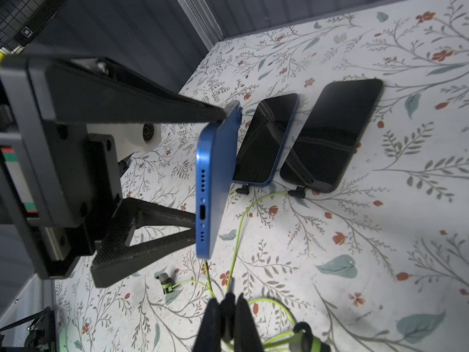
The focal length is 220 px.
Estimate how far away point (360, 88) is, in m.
0.265
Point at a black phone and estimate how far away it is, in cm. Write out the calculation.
Location: (316, 163)
Opposite edges: (304, 187), (358, 80)
Size in pixels = sqrt((358 - 304)^2 + (187 - 80)^2) = 120 px
Physical size ≈ 14.9 cm
Depth = focal length * physical size / size in pixels = 220 * 14.9 / 120 = 27.3 cm
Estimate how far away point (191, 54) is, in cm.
66.3
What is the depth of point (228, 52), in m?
0.544
